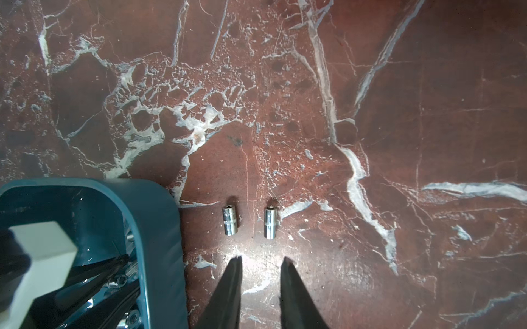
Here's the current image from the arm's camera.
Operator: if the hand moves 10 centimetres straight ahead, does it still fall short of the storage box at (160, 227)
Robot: No
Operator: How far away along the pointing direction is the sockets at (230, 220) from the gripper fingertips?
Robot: 7.3 centimetres
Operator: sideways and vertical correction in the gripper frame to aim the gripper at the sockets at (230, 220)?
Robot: 2.9 centimetres left; 3.9 centimetres down
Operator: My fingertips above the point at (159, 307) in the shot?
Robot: Yes
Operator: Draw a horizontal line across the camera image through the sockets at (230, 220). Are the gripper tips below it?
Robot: Yes
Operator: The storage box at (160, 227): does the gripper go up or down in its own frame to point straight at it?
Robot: Down
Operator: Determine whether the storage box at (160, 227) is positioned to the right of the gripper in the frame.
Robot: No
